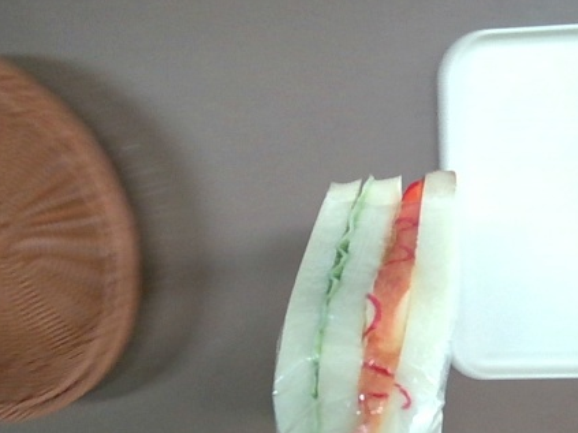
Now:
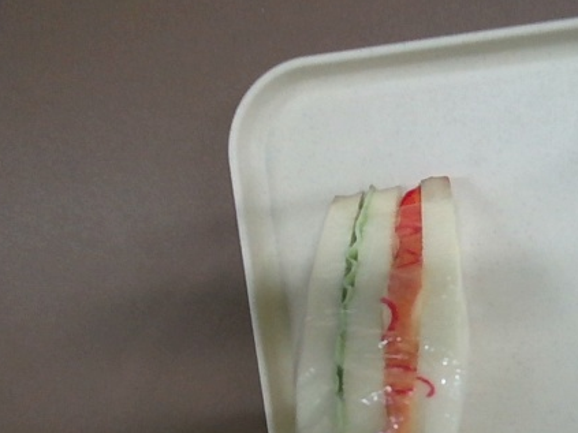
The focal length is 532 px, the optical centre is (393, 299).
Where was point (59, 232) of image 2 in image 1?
[333, 115]
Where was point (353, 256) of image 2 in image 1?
moved
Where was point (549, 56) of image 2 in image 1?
out of view
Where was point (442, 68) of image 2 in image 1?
[564, 39]
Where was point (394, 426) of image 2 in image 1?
moved
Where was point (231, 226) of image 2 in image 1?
[436, 117]
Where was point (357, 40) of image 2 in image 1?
[519, 19]
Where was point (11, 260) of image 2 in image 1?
[301, 129]
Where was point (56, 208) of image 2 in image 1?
[333, 100]
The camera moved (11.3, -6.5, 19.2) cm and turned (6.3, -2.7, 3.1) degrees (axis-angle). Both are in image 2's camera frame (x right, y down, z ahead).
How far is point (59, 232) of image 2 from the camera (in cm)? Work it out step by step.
Match in image 1: (333, 115)
Lens distortion: small
Without the rotation = (333, 115) rotated by (-6.3, 2.7, -3.1) degrees = (352, 182)
Parallax in x = 352 - 59 = 293 px
Pixels from centre = 352 - 393 = -41 px
Depth = (focal length · move right - pixels from centre · move ahead) / parallax = (532 · 11.3 - (-41) · 19.2) / 293 = (6011.6 - (-787.2)) / 293 = 6798.8 / 293 = 23.2 cm
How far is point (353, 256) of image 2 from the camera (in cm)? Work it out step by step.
Match in image 1: it moved, so can't triangulate
Depth by eye ≈ 17.9 cm
